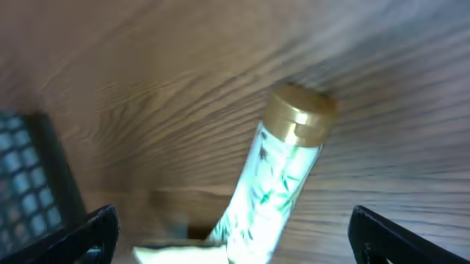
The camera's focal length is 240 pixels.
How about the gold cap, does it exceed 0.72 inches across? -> Yes
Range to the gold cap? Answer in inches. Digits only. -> 5.9
